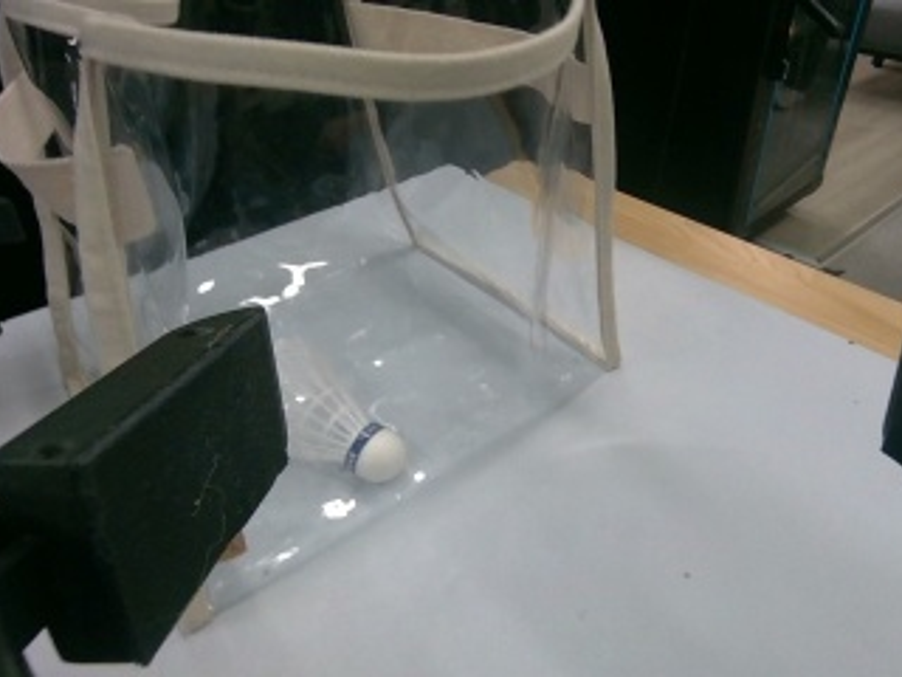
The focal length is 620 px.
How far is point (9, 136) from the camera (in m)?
0.234
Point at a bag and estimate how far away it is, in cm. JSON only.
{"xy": [322, 162], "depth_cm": 43.8}
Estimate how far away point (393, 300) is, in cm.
42.2
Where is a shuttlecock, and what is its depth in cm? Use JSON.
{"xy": [336, 435], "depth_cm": 32.4}
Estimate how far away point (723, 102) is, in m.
1.437
